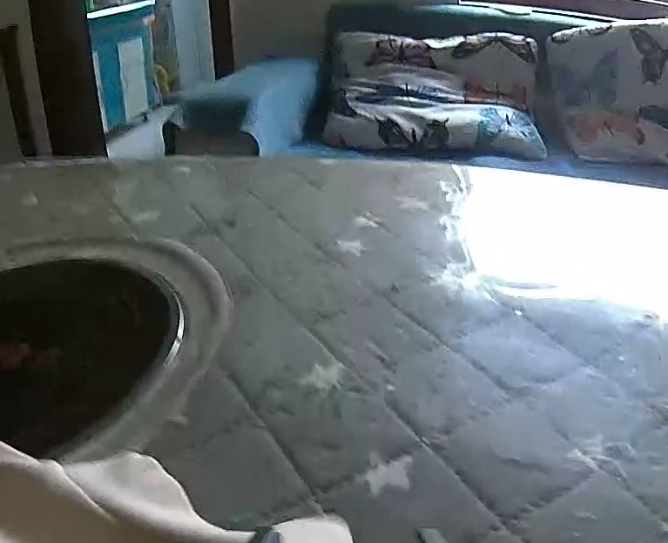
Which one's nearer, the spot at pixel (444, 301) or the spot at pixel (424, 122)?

The spot at pixel (444, 301)

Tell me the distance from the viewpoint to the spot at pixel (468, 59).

Approx. 1.78 m

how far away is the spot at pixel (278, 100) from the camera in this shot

Approx. 1.57 m

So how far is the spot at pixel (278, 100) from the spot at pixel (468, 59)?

Approx. 0.59 m

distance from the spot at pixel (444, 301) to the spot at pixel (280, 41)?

Approx. 1.92 m

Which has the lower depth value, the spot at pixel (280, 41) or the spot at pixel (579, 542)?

The spot at pixel (579, 542)

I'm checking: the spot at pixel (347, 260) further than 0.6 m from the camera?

No

